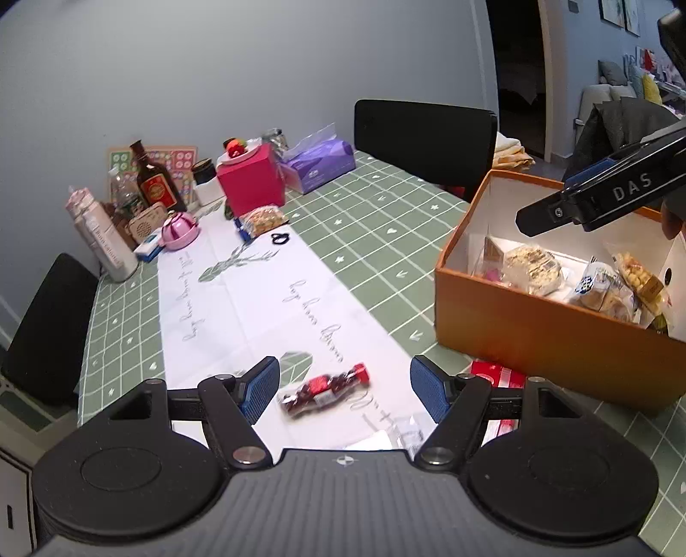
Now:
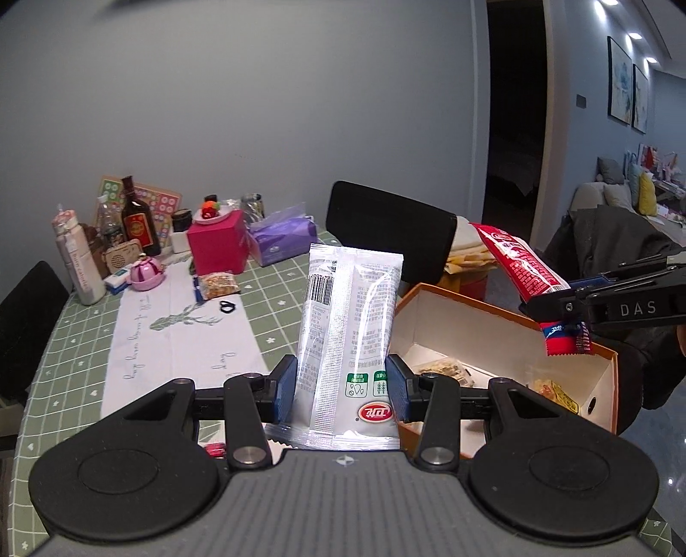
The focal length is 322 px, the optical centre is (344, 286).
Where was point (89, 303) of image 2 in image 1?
[123, 279]
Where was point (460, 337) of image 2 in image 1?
hidden
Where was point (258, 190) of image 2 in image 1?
[277, 126]
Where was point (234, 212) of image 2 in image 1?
[262, 146]
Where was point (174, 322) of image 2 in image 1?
[225, 268]
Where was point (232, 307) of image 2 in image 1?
[285, 238]
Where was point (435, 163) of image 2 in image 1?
[446, 75]
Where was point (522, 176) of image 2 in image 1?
[524, 85]
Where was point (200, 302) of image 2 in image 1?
[247, 242]
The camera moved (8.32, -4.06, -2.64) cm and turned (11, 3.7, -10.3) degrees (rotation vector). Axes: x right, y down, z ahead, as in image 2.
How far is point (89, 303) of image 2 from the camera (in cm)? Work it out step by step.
Match in image 1: (123, 279)
Lens distortion: too large to triangulate
Depth by eye ≈ 62.4 cm
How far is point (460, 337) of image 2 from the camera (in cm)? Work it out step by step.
Match in image 1: hidden, so can't triangulate
Depth by eye ≈ 43.4 cm
